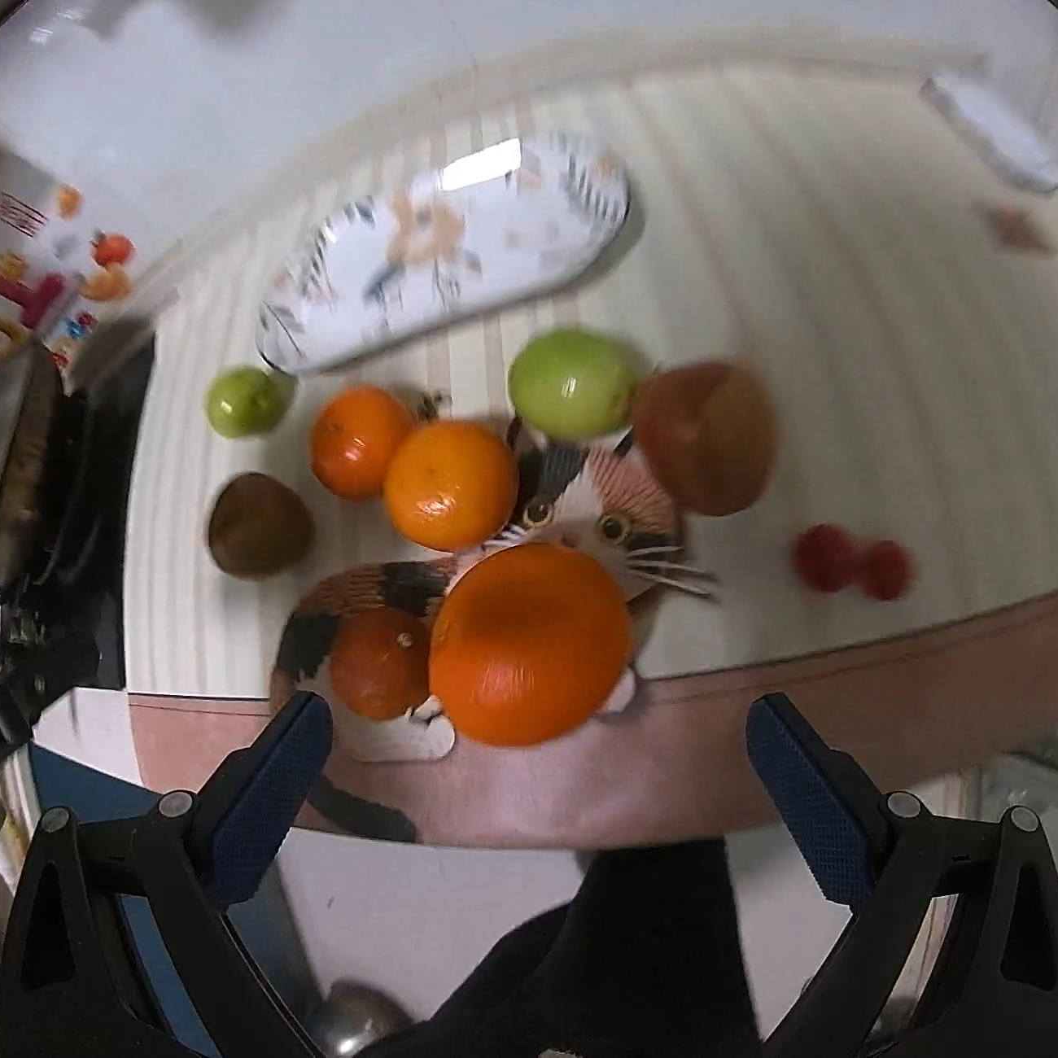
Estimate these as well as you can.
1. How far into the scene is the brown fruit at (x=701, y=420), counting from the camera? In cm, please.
About 16.8cm
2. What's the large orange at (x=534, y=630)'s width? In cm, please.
About 8.0cm
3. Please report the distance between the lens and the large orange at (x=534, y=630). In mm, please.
About 172mm
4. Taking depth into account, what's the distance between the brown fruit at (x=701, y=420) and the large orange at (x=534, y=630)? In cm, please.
About 9.5cm
